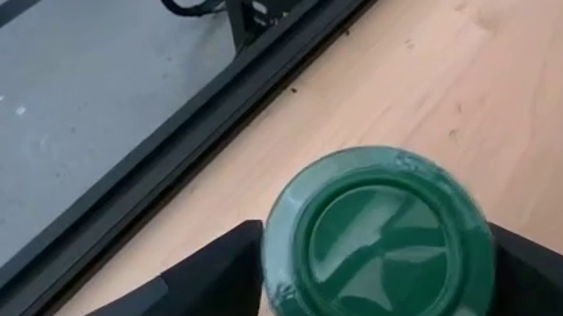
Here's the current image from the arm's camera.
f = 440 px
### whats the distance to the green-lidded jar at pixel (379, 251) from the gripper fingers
2.9 cm

